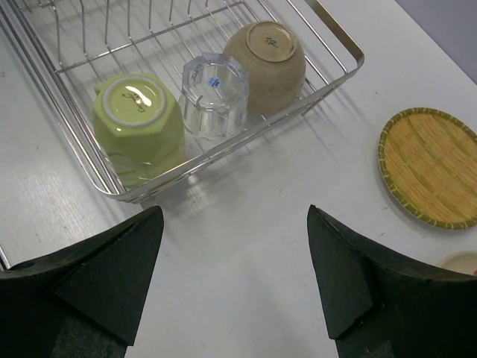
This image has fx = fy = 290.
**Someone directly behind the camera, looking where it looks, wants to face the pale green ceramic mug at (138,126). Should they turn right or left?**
left

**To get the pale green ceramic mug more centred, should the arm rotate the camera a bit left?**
yes

